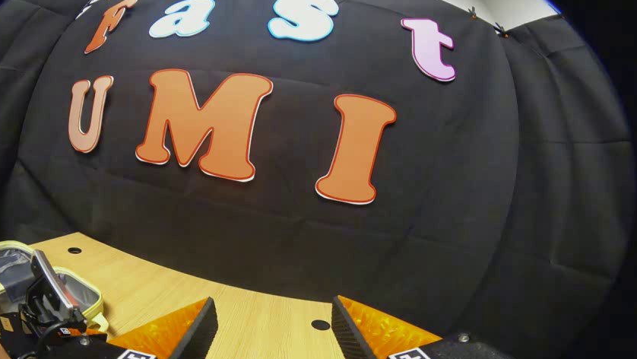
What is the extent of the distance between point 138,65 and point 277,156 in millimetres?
555

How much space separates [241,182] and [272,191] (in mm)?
83

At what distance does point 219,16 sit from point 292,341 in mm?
1027

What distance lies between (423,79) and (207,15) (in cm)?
67.3

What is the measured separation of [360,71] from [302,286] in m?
0.689

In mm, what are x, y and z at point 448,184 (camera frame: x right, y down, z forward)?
(376, 10, 638)

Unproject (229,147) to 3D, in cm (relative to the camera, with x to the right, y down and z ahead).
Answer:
(-21.8, -9.3, 57.4)

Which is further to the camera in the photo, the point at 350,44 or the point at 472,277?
the point at 472,277

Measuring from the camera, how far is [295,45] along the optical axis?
22.32 inches

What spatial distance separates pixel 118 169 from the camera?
55.3 centimetres

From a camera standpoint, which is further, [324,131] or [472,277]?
[472,277]

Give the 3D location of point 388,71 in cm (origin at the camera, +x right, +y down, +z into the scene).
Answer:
(20.3, -33.1, 59.2)

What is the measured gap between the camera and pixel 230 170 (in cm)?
58.3

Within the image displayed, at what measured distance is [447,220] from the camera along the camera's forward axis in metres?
0.649

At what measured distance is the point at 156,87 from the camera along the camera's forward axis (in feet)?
1.759

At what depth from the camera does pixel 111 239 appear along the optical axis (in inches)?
22.92

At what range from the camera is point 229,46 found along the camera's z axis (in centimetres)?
55.3

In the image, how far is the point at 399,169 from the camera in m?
0.622

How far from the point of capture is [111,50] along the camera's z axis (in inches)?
20.02

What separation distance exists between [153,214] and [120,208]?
0.135m
